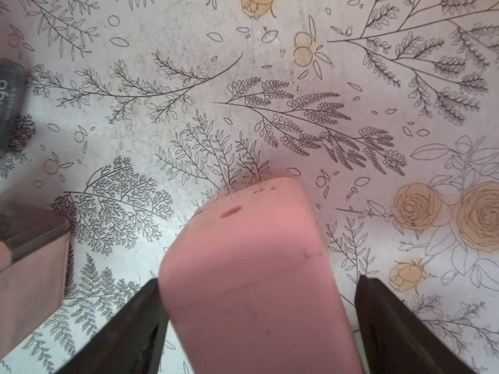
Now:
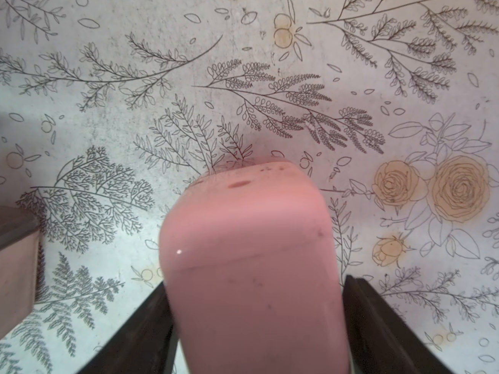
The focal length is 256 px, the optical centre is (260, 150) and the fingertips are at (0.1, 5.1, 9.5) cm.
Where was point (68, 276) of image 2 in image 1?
[94, 276]
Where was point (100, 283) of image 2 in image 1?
[122, 285]
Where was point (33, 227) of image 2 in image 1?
[65, 229]
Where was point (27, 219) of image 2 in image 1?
[59, 222]
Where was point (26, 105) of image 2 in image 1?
[62, 116]
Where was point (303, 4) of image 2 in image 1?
[324, 22]
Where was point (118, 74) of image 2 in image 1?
[144, 90]
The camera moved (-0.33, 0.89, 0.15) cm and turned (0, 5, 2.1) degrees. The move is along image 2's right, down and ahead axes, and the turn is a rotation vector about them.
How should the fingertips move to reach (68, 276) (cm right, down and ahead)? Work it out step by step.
In image 1: (94, 276)
Lens distortion: small, but non-square pixels can throw off triangulation
Depth by eye ~ 15.2 cm
Right of the camera ~ -11.4 cm
Down from the camera ~ 7.0 cm
From the fingertips = (right, down, depth) - fingertips = (-11.4, 7.0, 15.2) - (0.1, 5.1, 9.5) = (-11.5, 1.9, 5.7) cm
Would closing now pinch that exact spot? no
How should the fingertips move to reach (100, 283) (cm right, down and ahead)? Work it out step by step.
In image 1: (122, 285)
Lens distortion: small, but non-square pixels can throw off triangulation
Depth by eye ~ 15.3 cm
Right of the camera ~ -9.6 cm
Down from the camera ~ 7.4 cm
From the fingertips = (right, down, depth) - fingertips = (-9.6, 7.4, 15.3) - (0.1, 5.1, 9.5) = (-9.7, 2.3, 5.8) cm
Would closing now pinch that exact spot? no
